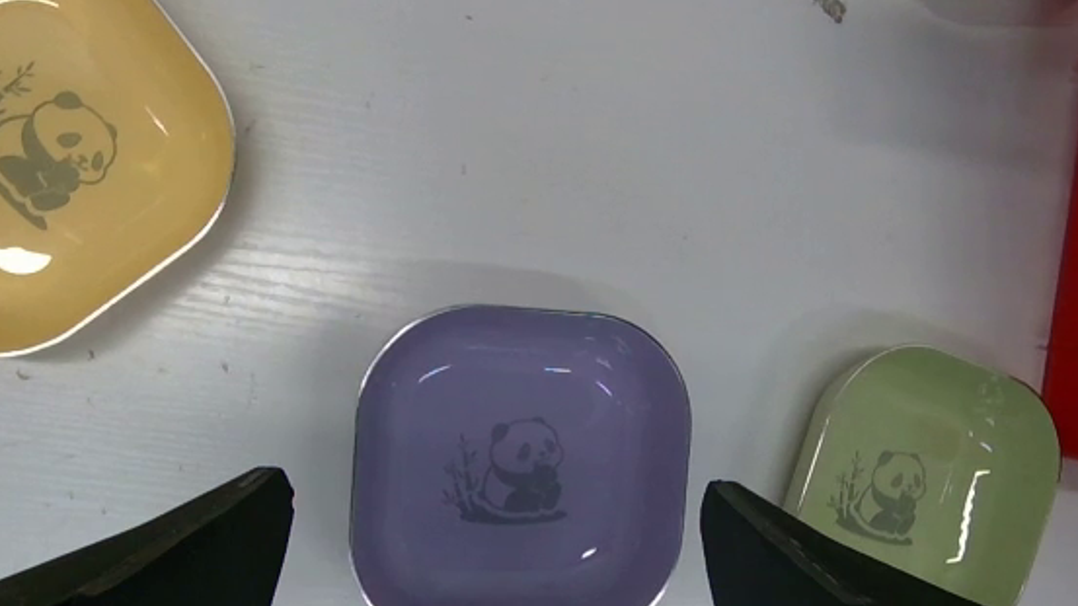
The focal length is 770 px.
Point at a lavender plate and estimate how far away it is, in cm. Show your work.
Pixel: (519, 456)
Opposite edges: (356, 470), (685, 490)
Apparent span = √((685 − 356)² + (490 − 470)²) = 330 px
Actual span ≈ 14.5 cm
Depth = focal length × actual span / apparent span = 770 × 14.5 / 330 = 33.8 cm
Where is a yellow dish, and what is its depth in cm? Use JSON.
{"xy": [65, 158], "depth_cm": 29.3}
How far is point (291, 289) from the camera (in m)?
0.321
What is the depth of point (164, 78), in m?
0.288
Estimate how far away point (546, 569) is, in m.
0.354
